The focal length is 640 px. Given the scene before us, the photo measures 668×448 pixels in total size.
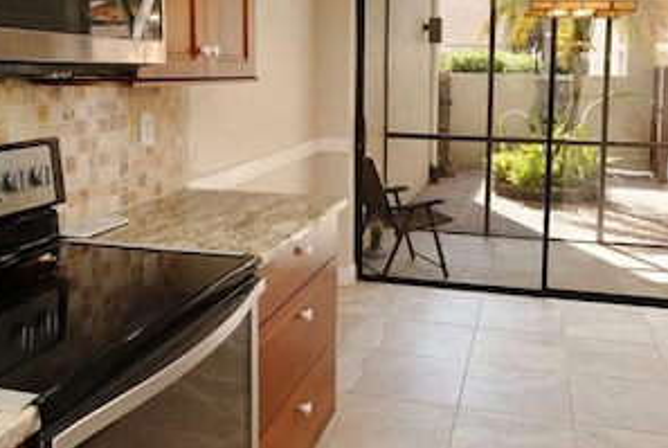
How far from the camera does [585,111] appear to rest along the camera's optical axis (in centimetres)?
397

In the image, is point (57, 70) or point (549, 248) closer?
point (57, 70)

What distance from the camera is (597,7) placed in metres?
2.73

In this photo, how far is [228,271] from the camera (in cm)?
154

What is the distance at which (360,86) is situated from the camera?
4.00m

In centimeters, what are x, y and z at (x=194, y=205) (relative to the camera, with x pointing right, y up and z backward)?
(-48, 7, -228)

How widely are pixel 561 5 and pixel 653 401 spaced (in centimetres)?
176

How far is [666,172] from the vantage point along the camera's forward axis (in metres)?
4.09

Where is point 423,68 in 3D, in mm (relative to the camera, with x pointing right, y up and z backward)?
(634, 1087, -4350)

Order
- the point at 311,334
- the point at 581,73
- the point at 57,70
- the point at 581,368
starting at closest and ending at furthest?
the point at 57,70 → the point at 311,334 → the point at 581,368 → the point at 581,73

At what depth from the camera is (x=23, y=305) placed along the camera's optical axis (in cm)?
137

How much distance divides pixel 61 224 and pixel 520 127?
2990 mm

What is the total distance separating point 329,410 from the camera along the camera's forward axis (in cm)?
249

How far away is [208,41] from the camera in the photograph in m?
2.02

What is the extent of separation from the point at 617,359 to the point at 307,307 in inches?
71.5

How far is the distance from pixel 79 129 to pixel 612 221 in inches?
143

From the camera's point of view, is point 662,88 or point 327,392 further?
point 662,88

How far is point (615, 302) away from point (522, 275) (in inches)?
23.8

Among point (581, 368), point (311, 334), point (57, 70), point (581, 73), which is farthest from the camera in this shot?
point (581, 73)

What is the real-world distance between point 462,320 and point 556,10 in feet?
5.73

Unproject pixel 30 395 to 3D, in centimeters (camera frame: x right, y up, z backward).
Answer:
(-42, -23, -98)

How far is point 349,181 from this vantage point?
13.5 ft

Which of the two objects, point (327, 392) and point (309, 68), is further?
point (309, 68)
